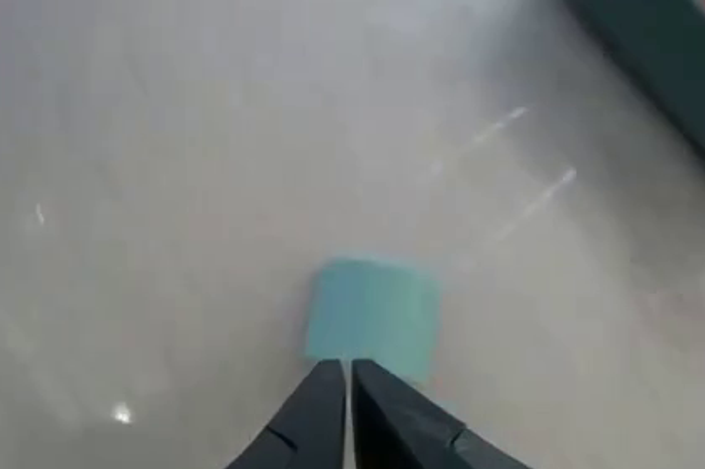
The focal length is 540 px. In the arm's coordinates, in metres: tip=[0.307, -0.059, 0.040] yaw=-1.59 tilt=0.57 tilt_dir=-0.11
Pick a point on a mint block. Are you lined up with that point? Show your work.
Mint block: pixel (373, 312)
Spot straight below the gripper: (329, 394)
Gap right in the image ≈ 0.013 m
Gap up in the image ≈ 0.024 m
Image right, in the arm's axes = (cos(yaw), sin(yaw)) = (cos(-1.59), sin(-1.59)) = (-0.019, -1.000)
Image up, in the arm's axes = (-sin(yaw), cos(yaw)) = (1.000, -0.019)
Move = gap right * image right + gap up * image up = 0.013 * (-0.019, -1.000) + 0.024 * (1.000, -0.019) = (0.024, -0.013) m
Target = tip + move = (0.307, -0.059) + (0.024, -0.013) = (0.331, -0.072) m
Distance to move = sqrt(0.024^2 + (-0.013)^2) = 0.027 m
Lined up (within 0.02 m)? 0.027 >= 0.02, so no
